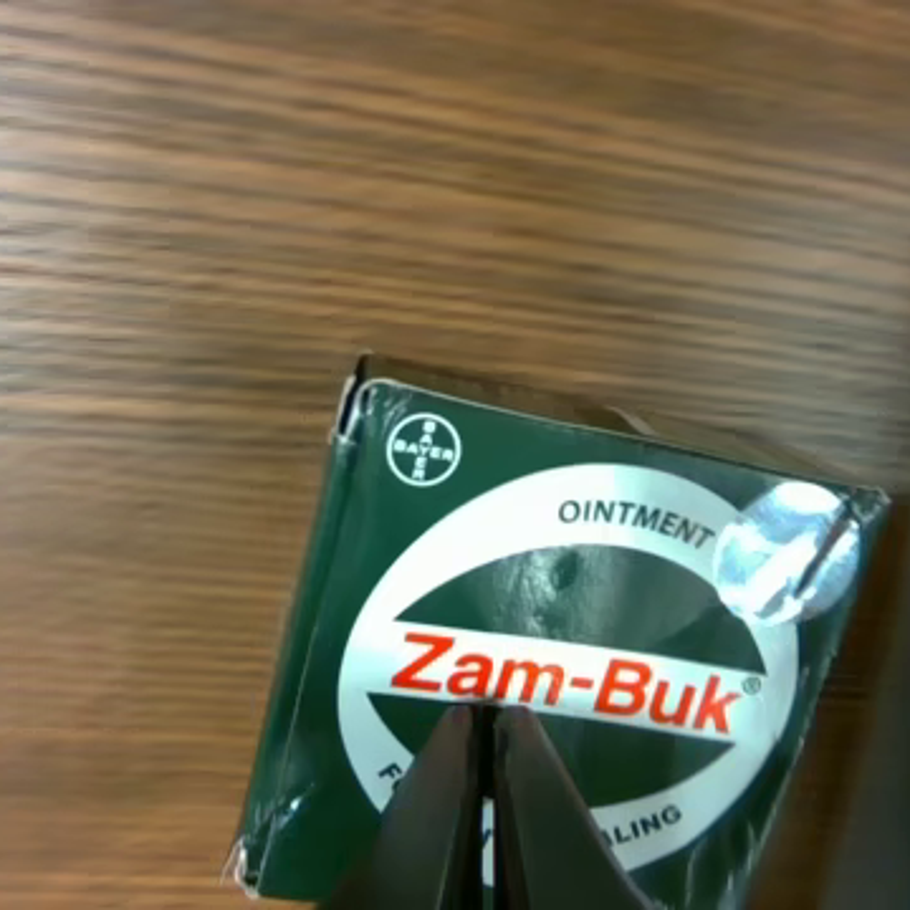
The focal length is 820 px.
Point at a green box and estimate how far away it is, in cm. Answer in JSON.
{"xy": [529, 509], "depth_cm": 9.5}
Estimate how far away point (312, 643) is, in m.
0.095
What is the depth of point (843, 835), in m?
0.134
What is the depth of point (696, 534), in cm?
9.9
